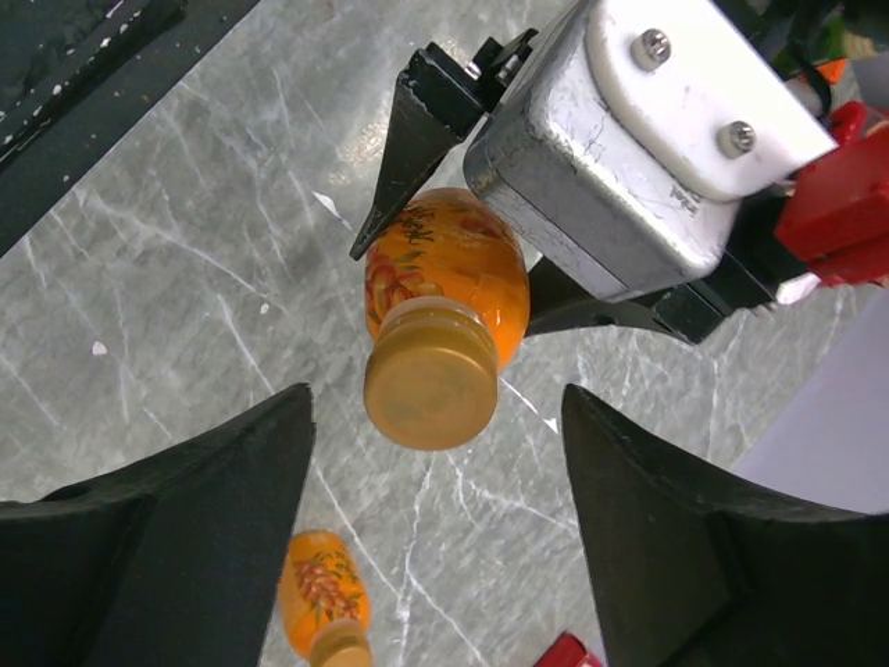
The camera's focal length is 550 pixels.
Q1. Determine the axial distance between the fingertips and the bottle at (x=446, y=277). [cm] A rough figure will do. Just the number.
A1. 5

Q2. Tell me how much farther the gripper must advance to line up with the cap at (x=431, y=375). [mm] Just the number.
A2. 8

